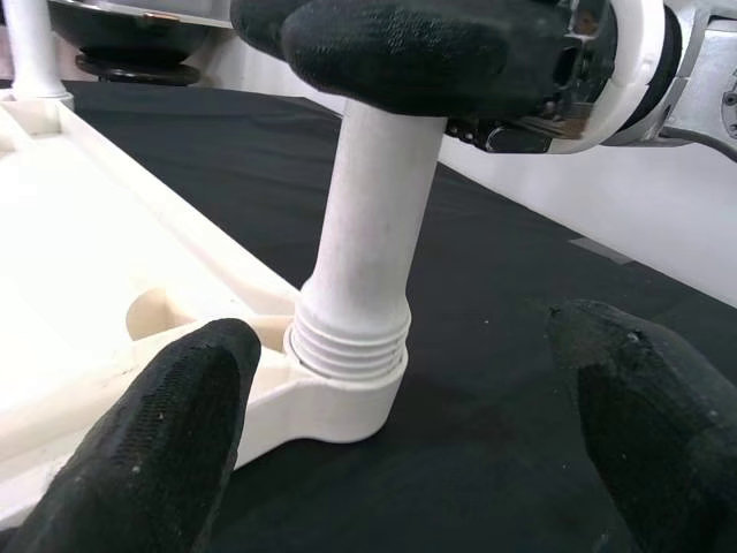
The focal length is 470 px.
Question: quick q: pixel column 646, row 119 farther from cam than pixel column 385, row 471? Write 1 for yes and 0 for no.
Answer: 0

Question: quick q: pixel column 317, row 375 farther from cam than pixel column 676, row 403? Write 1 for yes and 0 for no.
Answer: 1

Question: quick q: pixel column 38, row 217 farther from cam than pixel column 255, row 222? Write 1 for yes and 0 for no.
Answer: 0

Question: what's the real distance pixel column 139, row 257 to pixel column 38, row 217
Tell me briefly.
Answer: Just about 81 mm.

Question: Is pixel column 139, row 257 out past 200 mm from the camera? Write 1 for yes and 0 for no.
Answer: 1

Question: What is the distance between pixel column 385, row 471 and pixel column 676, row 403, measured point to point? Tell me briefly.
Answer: Around 152 mm.

